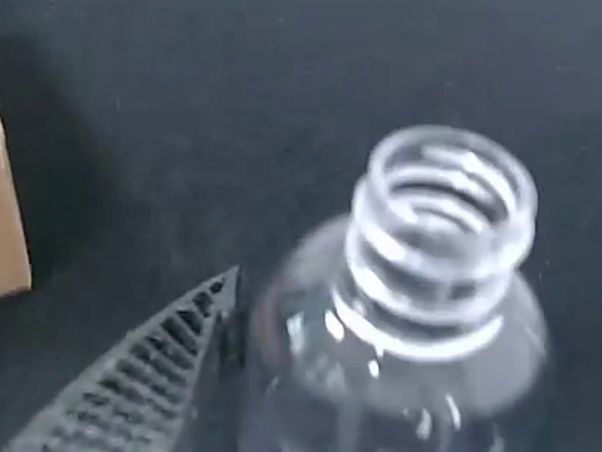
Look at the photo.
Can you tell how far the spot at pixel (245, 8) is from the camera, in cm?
29.1 centimetres.

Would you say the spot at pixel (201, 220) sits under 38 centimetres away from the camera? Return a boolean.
True

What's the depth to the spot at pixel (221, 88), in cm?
25.1 centimetres.

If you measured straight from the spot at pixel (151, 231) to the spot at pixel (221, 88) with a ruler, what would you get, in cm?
7.3 centimetres.

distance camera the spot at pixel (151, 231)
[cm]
20.4 centimetres.

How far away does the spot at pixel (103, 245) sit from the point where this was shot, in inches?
7.8 inches.

